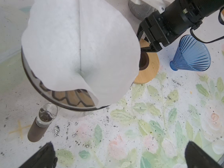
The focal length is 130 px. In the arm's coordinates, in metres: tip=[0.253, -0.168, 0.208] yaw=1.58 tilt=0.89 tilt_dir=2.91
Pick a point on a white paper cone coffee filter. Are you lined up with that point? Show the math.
White paper cone coffee filter: at (79, 42)
Going straight down, the gripper lands at: (91, 140)
Gap right in the picture ≈ -0.038 m
Gap up in the picture ≈ 0.109 m
Picture right, in the arm's axes = (cos(yaw), sin(yaw)) = (cos(1.58), sin(1.58)) = (-0.009, 1.000)
Picture up, in the arm's axes = (-sin(yaw), cos(yaw)) = (-1.000, -0.009)
Move = gap right * picture right + gap up * picture up = -0.038 * (-0.009, 1.000) + 0.109 * (-1.000, -0.009) = (-0.109, -0.039) m
New position = tip + move = (0.253, -0.168) + (-0.109, -0.039) = (0.144, -0.207) m
Distance to move = sqrt((-0.109)^2 + (-0.039)^2) = 0.116 m
Lined up (within 0.02 m)? 0.116 >= 0.02, so no
